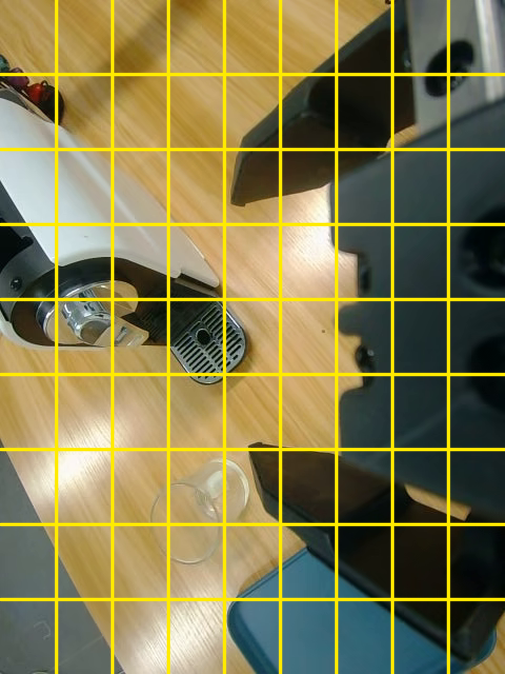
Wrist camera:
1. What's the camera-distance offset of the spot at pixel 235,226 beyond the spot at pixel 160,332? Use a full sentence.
The depth gap between the spot at pixel 160,332 and the farther spot at pixel 235,226 is 2.3 in.
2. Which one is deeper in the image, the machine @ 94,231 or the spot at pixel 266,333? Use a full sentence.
In this photo, of the spot at pixel 266,333 and the machine @ 94,231, the more distant one is the spot at pixel 266,333.
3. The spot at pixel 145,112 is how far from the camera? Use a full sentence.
Measured from the camera, the spot at pixel 145,112 is 17.5 in away.
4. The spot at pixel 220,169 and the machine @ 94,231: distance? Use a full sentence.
The spot at pixel 220,169 and the machine @ 94,231 sit about 9.8 in from each other.
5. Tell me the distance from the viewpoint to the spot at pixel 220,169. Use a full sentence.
From the lens, the spot at pixel 220,169 is about 15.9 in away.
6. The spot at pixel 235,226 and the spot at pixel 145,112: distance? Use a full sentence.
The distance from the spot at pixel 235,226 to the spot at pixel 145,112 is 9.2 in.
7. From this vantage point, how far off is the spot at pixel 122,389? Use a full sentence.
The photo places the spot at pixel 122,389 at a depth of 16.3 in.
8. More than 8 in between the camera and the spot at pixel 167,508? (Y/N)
Y
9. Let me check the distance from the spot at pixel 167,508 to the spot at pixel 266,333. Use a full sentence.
The spot at pixel 167,508 and the spot at pixel 266,333 are 8.2 in apart.
